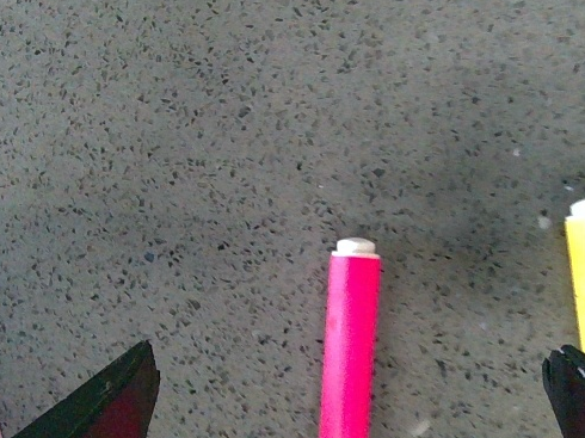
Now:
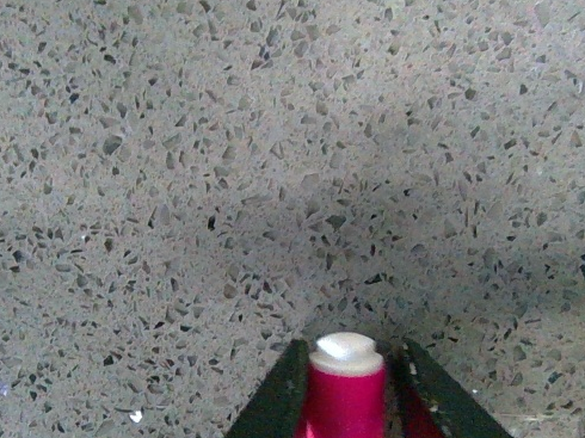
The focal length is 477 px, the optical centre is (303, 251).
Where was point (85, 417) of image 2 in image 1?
[197, 285]
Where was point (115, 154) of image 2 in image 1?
[244, 118]
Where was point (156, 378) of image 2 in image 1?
[248, 264]
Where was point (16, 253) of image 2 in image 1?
[171, 174]
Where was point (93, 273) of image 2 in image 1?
[219, 191]
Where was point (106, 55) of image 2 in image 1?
[248, 58]
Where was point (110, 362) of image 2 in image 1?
[220, 250]
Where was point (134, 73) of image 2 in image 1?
[264, 69]
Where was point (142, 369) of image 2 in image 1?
[240, 257]
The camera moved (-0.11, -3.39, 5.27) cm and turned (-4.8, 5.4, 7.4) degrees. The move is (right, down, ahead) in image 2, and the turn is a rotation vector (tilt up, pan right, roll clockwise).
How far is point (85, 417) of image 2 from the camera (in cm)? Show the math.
Same point in image 1: (197, 285)
Lens distortion: small
Without the rotation = (197, 285) rotated by (4.8, -5.4, -7.4) degrees = (152, 262)
Parallax in y = 262 - 417 = -155 px
Pixels from centre = 262 - 251 = 11 px
Depth = (focal length * move down - pixels from centre * move ahead) / parallax = (477 * (-3.39) - 11 * 5.27) / (-155) = (-1617.03 - 57.97) / (-155) = -1675 / (-155) = 10.8 cm
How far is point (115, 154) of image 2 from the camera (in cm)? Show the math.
Same point in image 1: (244, 118)
Lens distortion: small
Without the rotation = (244, 118) rotated by (4.8, -5.4, -7.4) degrees = (175, 83)
Parallax in y = 83 - 154 = -71 px
Pixels from centre = 83 - 251 = -168 px
Depth = (focal length * move down - pixels from centre * move ahead) / parallax = (477 * (-3.39) - (-168) * 5.27) / (-71) = (-1617.03 - (-885.36)) / (-71) = -731.67 / (-71) = 10.3 cm
